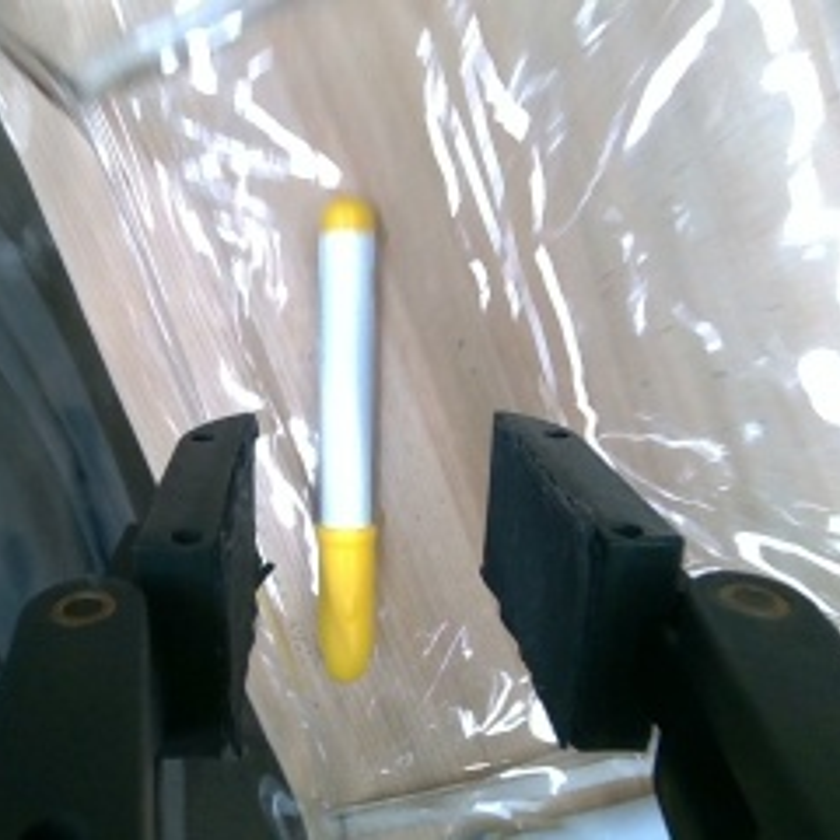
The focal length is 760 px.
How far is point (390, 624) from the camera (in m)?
0.228
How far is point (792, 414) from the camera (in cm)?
20.5
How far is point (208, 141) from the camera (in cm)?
21.7
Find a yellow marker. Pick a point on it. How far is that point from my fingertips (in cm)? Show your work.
Where the fingertips would meet: pixel (370, 464), depth ≈ 11.2 cm
Yellow marker: pixel (344, 253), depth ≈ 20.5 cm
Ahead = object depth − fingertip depth = 20.5 − 11.2 = 9.3 cm
Right of the fingertips ≈ 0.1 cm
Down from the fingertips ≈ -5.1 cm
Straight-line distance = √(ahead² + right² + down²) = √(9.3² + 0.1² + (-5.1)²) = 10.6 cm
